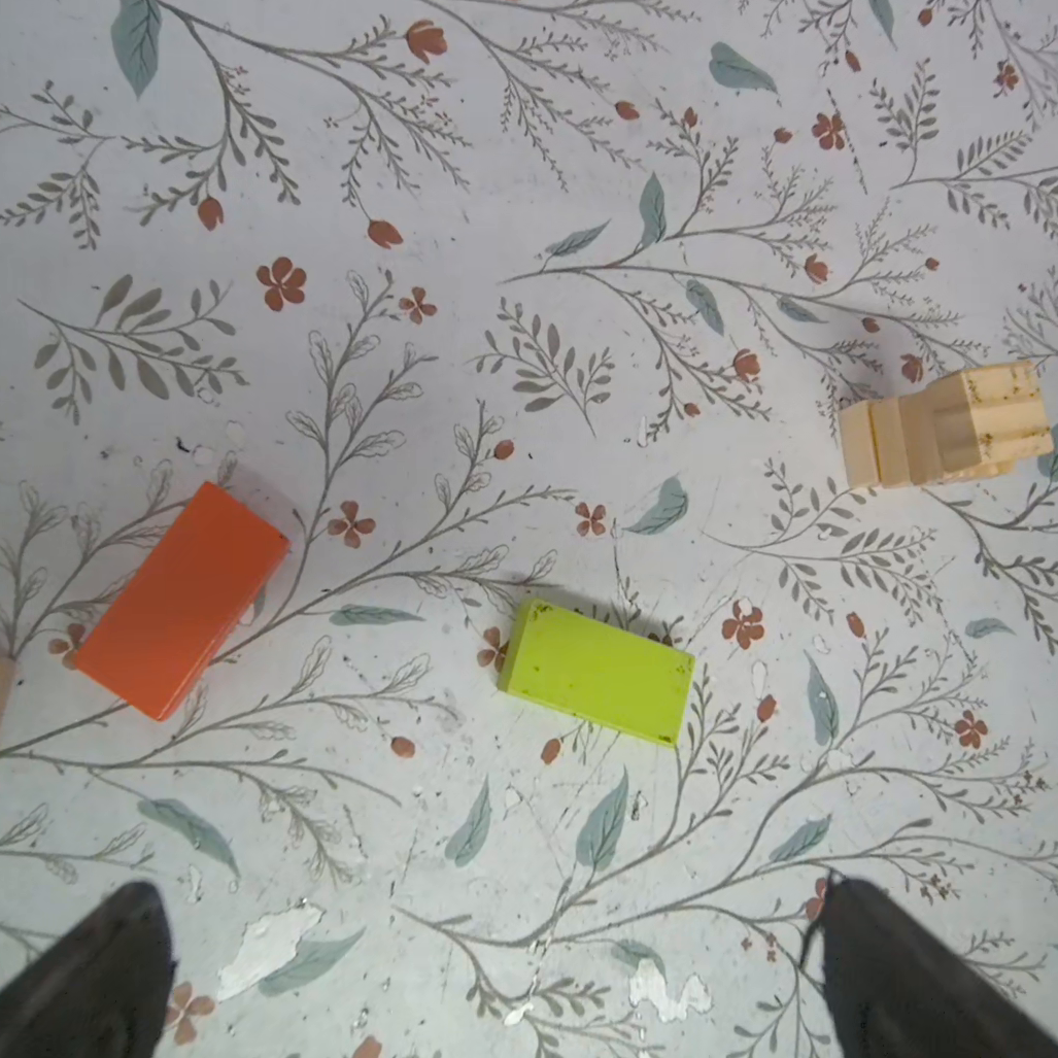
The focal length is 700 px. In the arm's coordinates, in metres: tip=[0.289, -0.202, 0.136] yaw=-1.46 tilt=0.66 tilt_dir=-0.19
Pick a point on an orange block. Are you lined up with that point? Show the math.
Orange block: at (160, 633)
Where the gripper would land, going straight down: (405, 764)
Error right in the image ≈ -0.071 m
Error up in the image ≈ 0.038 m
Image right, in the arm's axes = (cos(yaw), sin(yaw)) = (cos(-1.46), sin(-1.46)) = (0.111, -0.994)
Image up, in the arm's axes = (-sin(yaw), cos(yaw)) = (0.994, 0.111)
Move = error right × image right + error up × image up = -0.071 × (0.111, -0.994) + 0.038 × (0.994, 0.111) = (0.030, 0.075) m
Target = tip + move = (0.289, -0.202) + (0.030, 0.075) = (0.319, -0.127) m
Length of the move = √(0.030² + 0.075²) = 0.081 m
Lined up (within 0.02 m)? 0.081 ≥ 0.02, so no
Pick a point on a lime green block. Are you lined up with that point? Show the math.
Lime green block: at (585, 668)
Where the gripper would land, going straight down: (405, 764)
Error right in the image ≈ 0.055 m
Error up in the image ≈ 0.028 m
Image right, in the arm's axes = (cos(yaw), sin(yaw)) = (cos(-1.46), sin(-1.46)) = (0.111, -0.994)
Image up, in the arm's axes = (-sin(yaw), cos(yaw)) = (0.994, 0.111)
Move = error right × image right + error up × image up = 0.055 × (0.111, -0.994) + 0.028 × (0.994, 0.111) = (0.034, -0.052) m
Target = tip + move = (0.289, -0.202) + (0.034, -0.052) = (0.323, -0.254) m
Length of the move = √(0.034² + (-0.052)²) = 0.062 m
Lined up (within 0.02 m)? 0.062 ≥ 0.02, so no
